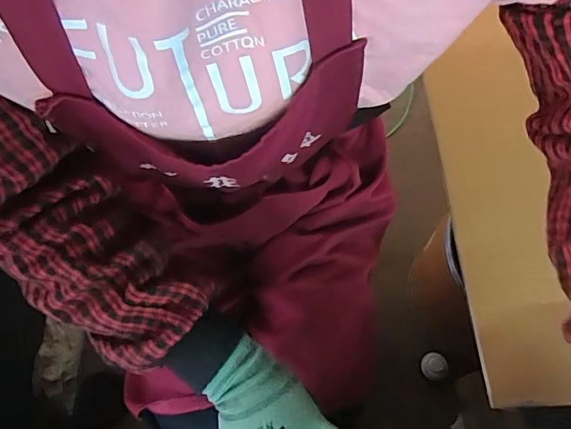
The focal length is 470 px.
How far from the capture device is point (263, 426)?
0.346 m

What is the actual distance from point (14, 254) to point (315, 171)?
0.978ft

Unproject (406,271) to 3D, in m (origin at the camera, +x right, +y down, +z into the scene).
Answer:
(0.353, 0.166, 1.353)

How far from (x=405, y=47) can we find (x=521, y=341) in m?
0.375

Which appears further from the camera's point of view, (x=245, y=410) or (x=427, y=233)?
(x=427, y=233)

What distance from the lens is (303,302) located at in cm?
51.1

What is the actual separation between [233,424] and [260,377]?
4.2cm

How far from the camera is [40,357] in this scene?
1216 millimetres

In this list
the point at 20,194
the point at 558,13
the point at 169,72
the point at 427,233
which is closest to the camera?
the point at 169,72

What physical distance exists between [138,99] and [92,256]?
147 mm

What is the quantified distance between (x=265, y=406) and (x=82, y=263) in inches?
6.69

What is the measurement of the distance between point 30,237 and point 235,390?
0.186 meters

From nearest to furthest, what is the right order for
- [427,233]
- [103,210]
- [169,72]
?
[169,72] → [103,210] → [427,233]

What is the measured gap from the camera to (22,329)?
1.169 metres

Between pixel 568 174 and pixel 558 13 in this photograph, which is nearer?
pixel 558 13

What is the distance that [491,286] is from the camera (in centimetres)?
54.0

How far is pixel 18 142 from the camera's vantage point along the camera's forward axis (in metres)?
0.317

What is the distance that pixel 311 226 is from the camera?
1.788 feet

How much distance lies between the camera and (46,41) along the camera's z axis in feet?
0.782

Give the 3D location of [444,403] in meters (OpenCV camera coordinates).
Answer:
(0.426, 0.505, 1.237)

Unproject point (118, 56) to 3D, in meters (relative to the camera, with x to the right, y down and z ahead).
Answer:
(-0.084, -0.079, 0.240)

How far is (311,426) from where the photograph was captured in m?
0.353
